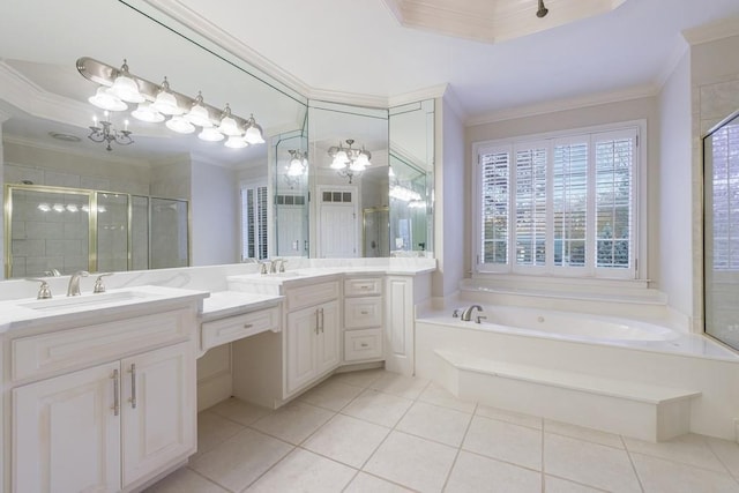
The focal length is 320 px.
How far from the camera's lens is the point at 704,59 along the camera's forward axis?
2.19 m

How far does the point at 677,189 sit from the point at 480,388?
7.14 ft

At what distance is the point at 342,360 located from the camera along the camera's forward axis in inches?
105

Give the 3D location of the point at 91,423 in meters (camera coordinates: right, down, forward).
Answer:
(-1.06, 0.67, 1.21)

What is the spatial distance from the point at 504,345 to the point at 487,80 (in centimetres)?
226

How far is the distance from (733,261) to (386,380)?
251 cm

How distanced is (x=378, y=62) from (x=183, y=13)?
1.35 meters

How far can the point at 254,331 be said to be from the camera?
1.89m

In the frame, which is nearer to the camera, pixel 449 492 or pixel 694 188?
pixel 449 492

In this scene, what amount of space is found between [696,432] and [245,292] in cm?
290

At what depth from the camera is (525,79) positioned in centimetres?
279

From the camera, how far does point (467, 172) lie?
3.68 meters

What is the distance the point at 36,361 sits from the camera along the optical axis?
1079mm

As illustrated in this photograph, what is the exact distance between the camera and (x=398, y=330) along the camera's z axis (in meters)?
2.73

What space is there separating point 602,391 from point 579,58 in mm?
2417

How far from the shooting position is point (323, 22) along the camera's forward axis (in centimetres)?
205

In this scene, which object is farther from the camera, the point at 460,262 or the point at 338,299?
the point at 460,262

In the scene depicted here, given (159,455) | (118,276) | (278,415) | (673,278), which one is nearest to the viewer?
(159,455)

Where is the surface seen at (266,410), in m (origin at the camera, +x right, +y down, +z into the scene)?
(-0.70, 1.12, 2.16)

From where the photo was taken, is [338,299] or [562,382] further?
[338,299]

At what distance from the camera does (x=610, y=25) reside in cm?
211

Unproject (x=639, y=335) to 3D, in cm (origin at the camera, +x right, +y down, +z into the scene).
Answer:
(210, 69, 248)

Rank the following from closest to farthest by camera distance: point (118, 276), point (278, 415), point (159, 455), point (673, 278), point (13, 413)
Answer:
point (13, 413) < point (159, 455) < point (118, 276) < point (278, 415) < point (673, 278)
